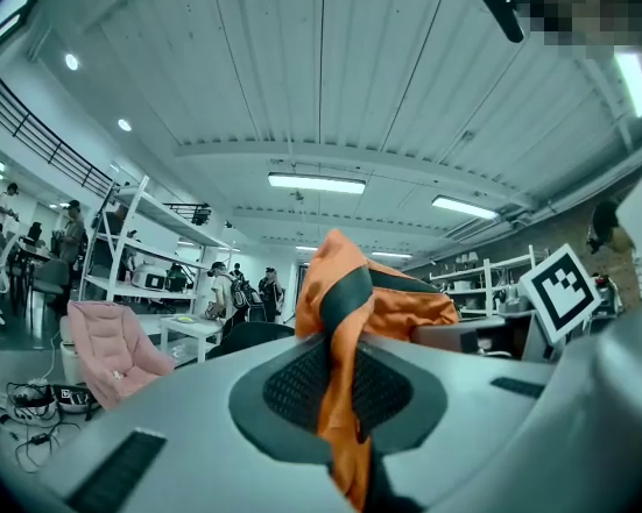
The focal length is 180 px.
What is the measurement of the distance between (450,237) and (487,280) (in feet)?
4.074

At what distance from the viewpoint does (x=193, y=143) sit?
1738 mm

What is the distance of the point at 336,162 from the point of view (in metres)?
1.762

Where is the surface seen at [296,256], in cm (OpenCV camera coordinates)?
(-70.5, 0.3, 502.0)

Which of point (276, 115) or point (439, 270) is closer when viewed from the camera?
point (276, 115)

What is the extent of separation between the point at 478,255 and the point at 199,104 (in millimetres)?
5305

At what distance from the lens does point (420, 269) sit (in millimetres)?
4395

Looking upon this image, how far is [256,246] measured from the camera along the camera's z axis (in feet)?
16.237

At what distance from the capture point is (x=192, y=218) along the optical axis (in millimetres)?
5477

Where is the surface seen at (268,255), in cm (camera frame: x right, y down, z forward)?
(-150.4, -2.4, 492.8)

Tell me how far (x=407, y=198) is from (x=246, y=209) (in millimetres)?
3200

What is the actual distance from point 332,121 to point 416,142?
93.1 cm

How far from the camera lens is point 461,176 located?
1689mm

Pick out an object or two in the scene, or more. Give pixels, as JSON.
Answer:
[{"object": "bag", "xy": [382, 308]}]

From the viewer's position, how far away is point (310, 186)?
2009mm

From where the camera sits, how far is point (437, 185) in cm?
210.9

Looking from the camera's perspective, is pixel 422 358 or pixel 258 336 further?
pixel 258 336
